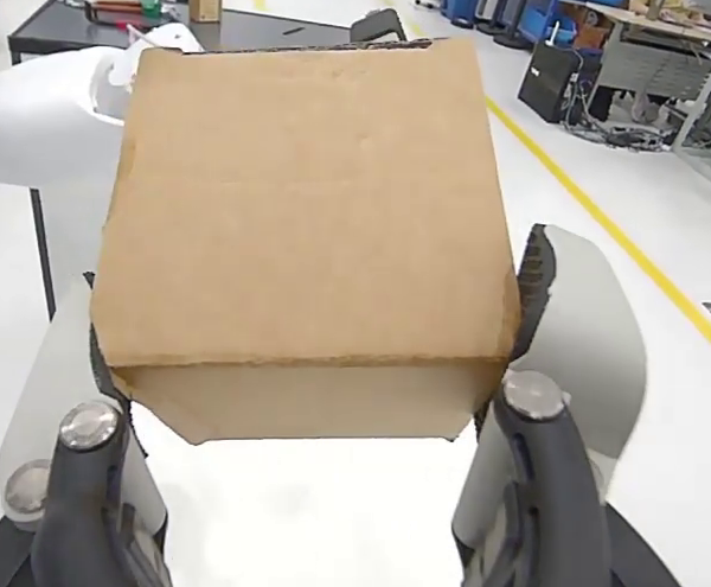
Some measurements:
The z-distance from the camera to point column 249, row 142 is 113 mm.
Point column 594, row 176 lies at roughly 3166 mm from the camera.
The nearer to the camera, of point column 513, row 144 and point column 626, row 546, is point column 626, row 546.
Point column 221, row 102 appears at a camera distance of 117 mm.
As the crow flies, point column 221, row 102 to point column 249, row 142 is 13 mm.
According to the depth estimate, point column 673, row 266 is 2553 mm from the camera.
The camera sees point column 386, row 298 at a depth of 100 mm.
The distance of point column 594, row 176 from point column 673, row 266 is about 820 mm.
